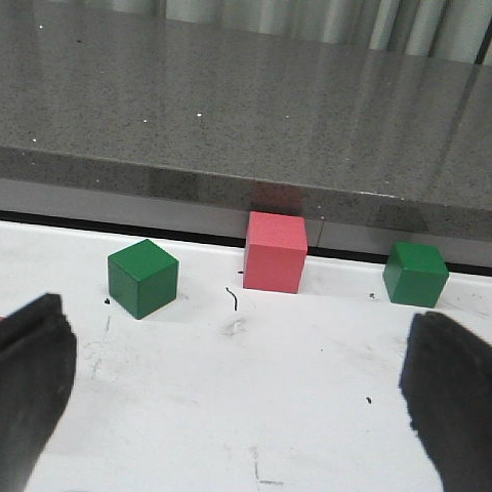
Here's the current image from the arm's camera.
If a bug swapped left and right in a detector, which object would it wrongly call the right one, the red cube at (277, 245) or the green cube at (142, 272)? the green cube
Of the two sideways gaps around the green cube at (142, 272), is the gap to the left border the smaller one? yes
